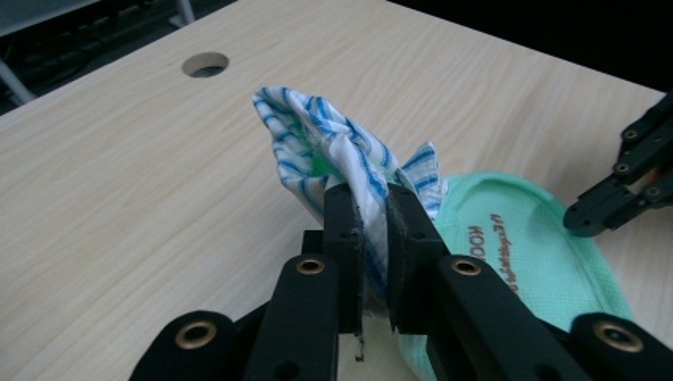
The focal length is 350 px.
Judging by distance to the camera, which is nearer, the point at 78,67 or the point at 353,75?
the point at 353,75

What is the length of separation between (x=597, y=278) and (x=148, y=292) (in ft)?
0.96

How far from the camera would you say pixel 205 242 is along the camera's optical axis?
0.24 meters

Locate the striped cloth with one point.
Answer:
(334,146)

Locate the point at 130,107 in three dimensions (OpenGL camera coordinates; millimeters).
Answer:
(-195, 79, -324)

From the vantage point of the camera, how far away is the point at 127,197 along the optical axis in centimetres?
26.0

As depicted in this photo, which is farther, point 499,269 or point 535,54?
point 535,54

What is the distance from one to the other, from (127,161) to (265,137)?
114 mm

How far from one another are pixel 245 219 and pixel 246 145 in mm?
76

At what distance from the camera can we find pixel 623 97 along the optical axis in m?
0.34

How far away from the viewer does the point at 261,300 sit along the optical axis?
21.5 centimetres

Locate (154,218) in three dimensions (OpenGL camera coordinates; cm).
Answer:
(-13.2, -2.0, -25.0)

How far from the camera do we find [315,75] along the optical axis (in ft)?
1.18

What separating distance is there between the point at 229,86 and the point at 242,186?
132 millimetres

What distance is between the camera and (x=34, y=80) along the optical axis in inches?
56.67

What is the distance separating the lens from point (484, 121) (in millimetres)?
322

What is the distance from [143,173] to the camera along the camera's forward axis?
10.82 inches

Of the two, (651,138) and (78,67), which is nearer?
(651,138)
